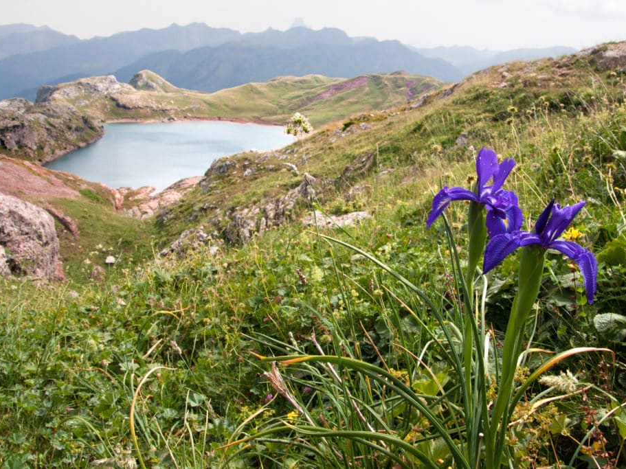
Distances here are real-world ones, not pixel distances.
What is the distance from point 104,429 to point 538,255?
7.86 ft

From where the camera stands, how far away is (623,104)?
16.5ft

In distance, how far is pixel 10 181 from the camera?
29319 millimetres

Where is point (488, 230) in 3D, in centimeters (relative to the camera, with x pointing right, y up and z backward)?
(42, 1, -90)

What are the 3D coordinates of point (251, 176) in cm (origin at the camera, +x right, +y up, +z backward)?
(-438, 416, -2677)

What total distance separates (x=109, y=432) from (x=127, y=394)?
317 mm

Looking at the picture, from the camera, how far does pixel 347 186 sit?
11.5 m

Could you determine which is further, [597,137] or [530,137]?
[530,137]

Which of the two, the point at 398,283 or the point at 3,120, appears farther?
the point at 3,120

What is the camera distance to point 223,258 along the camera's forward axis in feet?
15.1

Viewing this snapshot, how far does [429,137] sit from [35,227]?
1712 cm

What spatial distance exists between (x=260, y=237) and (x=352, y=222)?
154 centimetres

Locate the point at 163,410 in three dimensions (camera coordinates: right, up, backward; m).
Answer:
(-0.92, -1.09, -2.33)

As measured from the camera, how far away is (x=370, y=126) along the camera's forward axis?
24232 mm

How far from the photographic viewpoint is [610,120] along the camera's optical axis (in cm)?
444

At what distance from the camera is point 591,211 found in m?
2.82

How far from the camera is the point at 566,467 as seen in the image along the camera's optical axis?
121 centimetres

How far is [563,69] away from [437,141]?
7621 mm

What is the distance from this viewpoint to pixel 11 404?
274 cm

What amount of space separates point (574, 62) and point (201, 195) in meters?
23.6

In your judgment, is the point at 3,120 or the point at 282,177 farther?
the point at 3,120

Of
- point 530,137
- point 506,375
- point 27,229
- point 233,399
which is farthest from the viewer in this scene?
point 27,229

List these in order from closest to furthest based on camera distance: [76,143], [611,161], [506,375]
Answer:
[506,375]
[611,161]
[76,143]
